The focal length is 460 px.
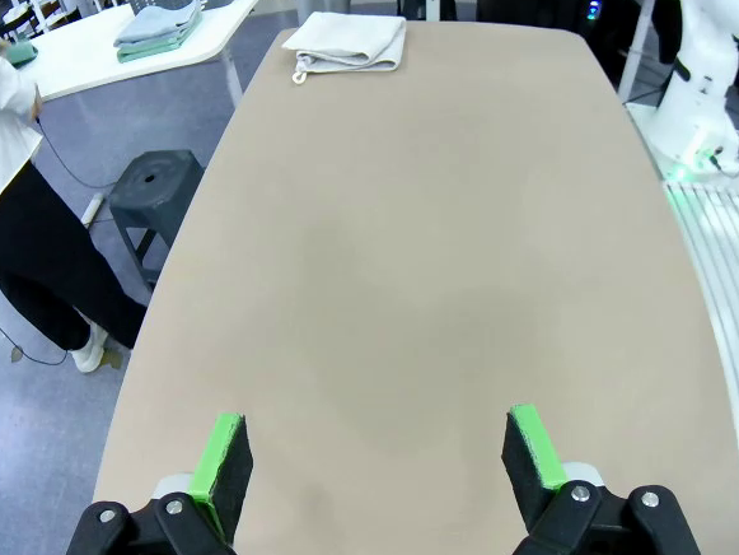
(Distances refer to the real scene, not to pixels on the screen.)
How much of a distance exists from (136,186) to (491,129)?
1.16 metres

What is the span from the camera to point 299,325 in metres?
0.43

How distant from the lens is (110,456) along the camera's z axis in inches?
14.24

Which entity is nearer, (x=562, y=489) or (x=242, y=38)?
(x=562, y=489)

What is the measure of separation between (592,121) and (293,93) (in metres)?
0.45

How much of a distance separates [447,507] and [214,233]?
1.246 ft

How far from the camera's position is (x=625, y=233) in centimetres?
46.6

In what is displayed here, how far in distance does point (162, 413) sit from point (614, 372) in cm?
41.9

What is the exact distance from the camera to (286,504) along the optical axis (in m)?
0.33

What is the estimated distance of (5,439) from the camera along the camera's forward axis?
1.27 m

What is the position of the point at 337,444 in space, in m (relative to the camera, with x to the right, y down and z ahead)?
(-0.026, 0.136, 0.360)

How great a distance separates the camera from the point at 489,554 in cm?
29.7

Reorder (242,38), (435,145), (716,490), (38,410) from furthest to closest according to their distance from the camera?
(242,38)
(38,410)
(435,145)
(716,490)

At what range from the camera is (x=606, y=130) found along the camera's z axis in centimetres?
57.7

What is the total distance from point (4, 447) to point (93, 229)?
103.9cm

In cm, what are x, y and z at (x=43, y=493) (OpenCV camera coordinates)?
(-110.8, 71.4, 115.7)

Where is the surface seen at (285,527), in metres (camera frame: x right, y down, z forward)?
(-0.067, 0.195, 0.322)

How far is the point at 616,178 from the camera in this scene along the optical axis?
519 mm

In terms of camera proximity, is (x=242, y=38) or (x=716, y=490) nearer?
(x=716, y=490)

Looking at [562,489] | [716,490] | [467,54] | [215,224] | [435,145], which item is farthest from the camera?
[467,54]

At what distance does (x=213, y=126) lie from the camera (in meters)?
2.19

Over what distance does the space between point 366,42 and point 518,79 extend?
0.25 m

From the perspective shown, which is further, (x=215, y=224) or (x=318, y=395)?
(x=215, y=224)
